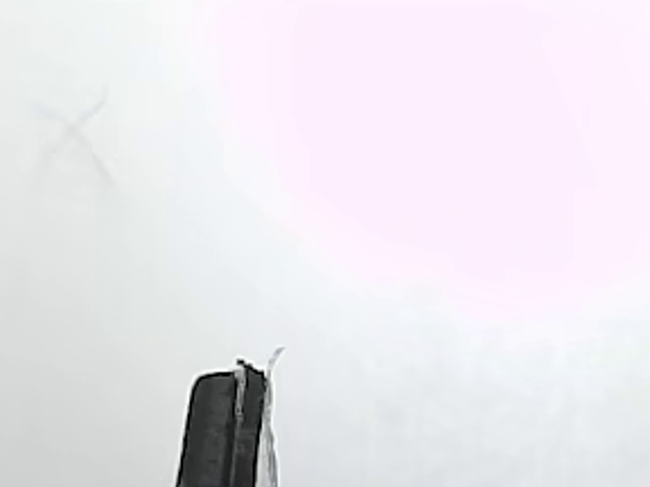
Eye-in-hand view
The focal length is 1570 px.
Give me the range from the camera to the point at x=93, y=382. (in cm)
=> The point at x=93, y=382 sits about 23.0 cm away.
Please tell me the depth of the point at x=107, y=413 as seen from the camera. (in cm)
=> The depth is 22.9 cm.
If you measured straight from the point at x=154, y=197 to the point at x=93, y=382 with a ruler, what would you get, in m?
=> My estimate is 0.031 m.
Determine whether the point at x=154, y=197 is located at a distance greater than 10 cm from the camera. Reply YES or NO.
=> YES
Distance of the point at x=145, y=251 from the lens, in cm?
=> Around 23.9 cm.
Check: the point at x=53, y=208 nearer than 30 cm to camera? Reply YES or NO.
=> YES
